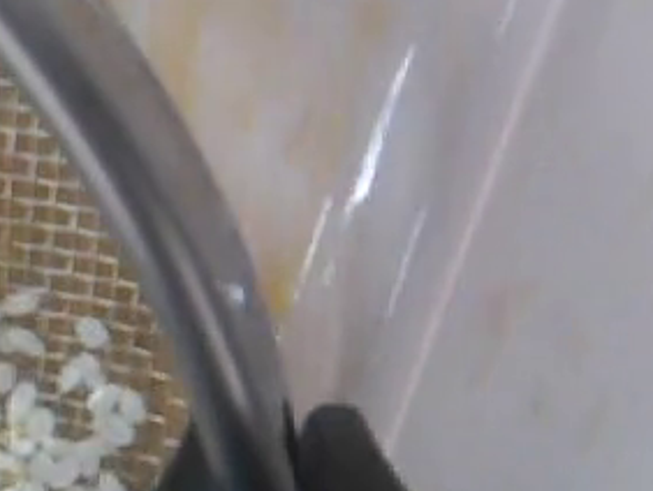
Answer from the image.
### What depth does the camera see the point at column 461, row 61 at? Give it in m. Use a full sentence.
In camera coordinates, the point at column 461, row 61 has a depth of 0.144 m.

### what is distance of the point at column 566, row 480 to the camera
Give it in m. Use a full sentence.
The camera depth at the point at column 566, row 480 is 0.158 m.

### Estimate the distance between the camera and the point at column 364, row 228. Give it in m. Use a full sentence.
Seen from the camera, the point at column 364, row 228 lies at a depth of 0.151 m.

### Report the depth value at the point at column 614, row 133. Give it in m. Use a full sentence.
From the lens, the point at column 614, row 133 is about 0.145 m away.

### From this vantage point, how far off is the point at column 596, row 49? Give it in m. Use a full sentence.
From the viewpoint of this photo, the point at column 596, row 49 is 0.143 m away.

